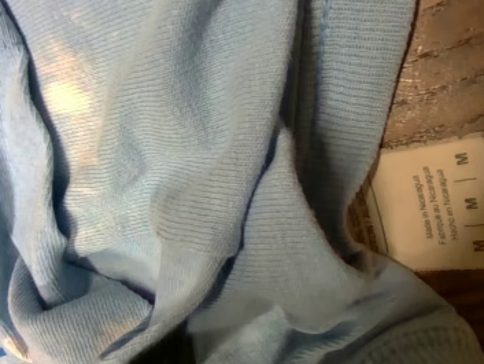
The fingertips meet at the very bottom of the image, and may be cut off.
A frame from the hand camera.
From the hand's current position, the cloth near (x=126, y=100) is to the left.
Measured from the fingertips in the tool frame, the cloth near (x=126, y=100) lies 32 mm to the left, 52 mm up and 12 mm forward.
